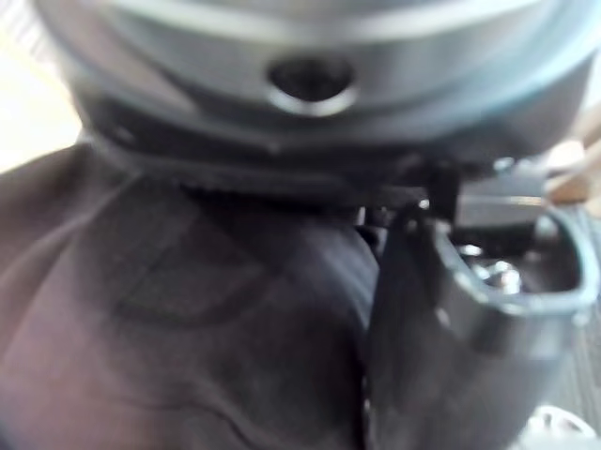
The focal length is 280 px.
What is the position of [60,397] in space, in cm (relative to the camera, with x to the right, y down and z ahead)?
(-6.4, 4.0, 7.0)

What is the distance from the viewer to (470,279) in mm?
42

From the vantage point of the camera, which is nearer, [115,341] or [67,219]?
[115,341]

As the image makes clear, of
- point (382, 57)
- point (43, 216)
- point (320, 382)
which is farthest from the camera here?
point (43, 216)

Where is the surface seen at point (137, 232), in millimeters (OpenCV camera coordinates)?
(-57, -2, 91)

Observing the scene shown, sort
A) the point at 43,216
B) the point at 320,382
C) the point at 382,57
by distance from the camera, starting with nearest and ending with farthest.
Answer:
1. the point at 382,57
2. the point at 320,382
3. the point at 43,216

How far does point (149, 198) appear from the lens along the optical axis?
99mm

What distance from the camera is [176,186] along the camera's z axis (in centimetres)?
10.1

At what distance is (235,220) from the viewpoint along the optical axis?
0.098 m

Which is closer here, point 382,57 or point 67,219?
point 382,57

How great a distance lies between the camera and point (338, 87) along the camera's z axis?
4.8 cm

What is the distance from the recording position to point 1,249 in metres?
0.091

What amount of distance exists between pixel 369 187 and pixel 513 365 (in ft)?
0.149

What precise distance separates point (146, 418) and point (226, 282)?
0.040m

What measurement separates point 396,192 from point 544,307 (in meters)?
0.040

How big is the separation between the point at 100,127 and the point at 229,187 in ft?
0.105

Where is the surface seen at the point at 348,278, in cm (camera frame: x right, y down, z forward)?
(1.2, 1.3, 9.2)

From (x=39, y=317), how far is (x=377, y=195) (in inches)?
3.90

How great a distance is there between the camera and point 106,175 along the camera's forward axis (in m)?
0.106

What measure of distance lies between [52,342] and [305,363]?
2.72 inches

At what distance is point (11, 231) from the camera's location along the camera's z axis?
0.310 feet

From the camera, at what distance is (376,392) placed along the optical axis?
2.65 inches

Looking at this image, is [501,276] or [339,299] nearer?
[501,276]
